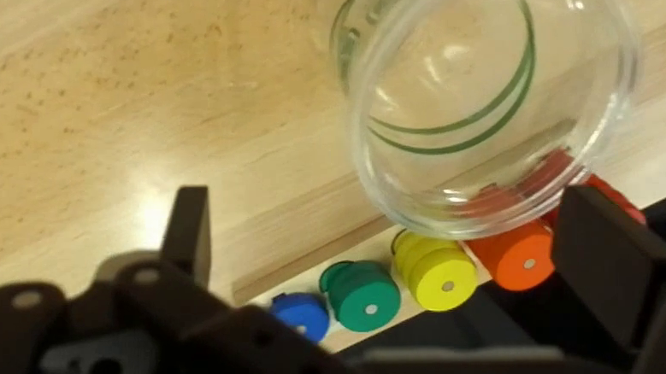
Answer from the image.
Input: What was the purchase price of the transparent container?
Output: The price of the container cannot be determined from the photo.
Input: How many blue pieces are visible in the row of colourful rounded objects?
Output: One
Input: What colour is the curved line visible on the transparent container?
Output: Green
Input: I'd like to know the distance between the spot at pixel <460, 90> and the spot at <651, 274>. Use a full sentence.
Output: Going straight from the spot at pixel <460, 90> to the spot at <651, 274> covers 20.2 centimeters.
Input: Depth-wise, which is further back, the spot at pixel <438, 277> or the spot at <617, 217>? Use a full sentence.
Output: Of the two, the spot at pixel <438, 277> and the spot at <617, 217>, the farther is the spot at pixel <438, 277>.
